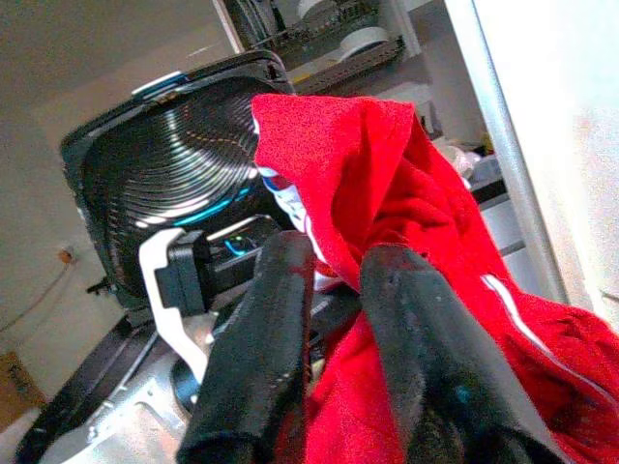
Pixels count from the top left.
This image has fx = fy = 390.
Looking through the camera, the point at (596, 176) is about 23.8 centimetres away.
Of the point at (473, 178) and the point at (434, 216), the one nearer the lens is the point at (434, 216).
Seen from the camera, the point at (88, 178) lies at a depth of 77.5 centimetres.
